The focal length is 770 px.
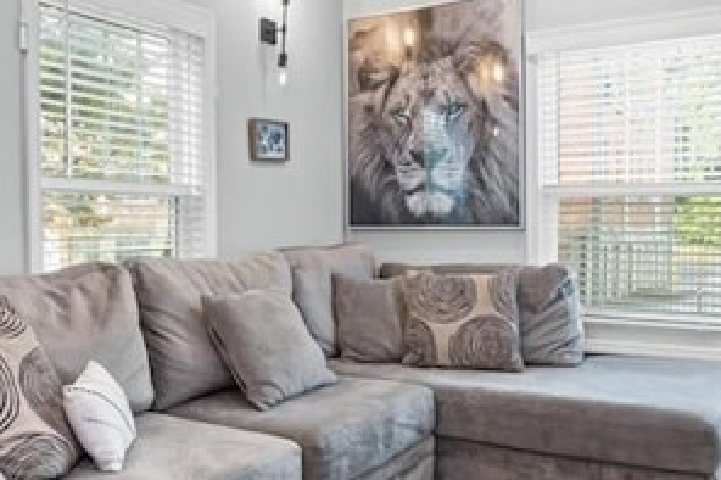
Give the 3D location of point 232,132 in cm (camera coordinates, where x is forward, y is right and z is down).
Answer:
(363, -62, -51)

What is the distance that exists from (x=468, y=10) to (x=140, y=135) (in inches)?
76.3

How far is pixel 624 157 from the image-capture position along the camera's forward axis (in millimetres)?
3869

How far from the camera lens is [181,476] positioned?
1924mm

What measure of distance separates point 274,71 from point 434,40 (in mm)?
916

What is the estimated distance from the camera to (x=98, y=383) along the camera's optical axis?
2.11 metres

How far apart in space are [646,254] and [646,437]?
1283mm

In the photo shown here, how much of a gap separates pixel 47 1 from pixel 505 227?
8.13 feet

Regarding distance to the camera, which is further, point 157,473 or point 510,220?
point 510,220

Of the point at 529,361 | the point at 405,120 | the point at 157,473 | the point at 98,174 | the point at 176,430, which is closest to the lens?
the point at 157,473

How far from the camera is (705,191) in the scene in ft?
12.1

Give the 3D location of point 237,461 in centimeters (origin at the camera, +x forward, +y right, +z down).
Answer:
(208, -34, 60)

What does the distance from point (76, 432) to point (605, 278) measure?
2.76 m

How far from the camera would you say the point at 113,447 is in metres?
1.96

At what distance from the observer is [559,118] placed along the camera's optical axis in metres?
4.01

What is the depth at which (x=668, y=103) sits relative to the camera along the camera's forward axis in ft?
12.3

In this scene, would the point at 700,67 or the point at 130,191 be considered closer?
the point at 130,191

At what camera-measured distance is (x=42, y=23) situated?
105 inches

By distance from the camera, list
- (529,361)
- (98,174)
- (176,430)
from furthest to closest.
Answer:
(529,361) > (98,174) > (176,430)

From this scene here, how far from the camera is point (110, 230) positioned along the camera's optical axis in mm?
3044

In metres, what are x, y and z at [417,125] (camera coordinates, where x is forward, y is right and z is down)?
(4.27, 0.30, -0.63)

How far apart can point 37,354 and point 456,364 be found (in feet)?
6.22
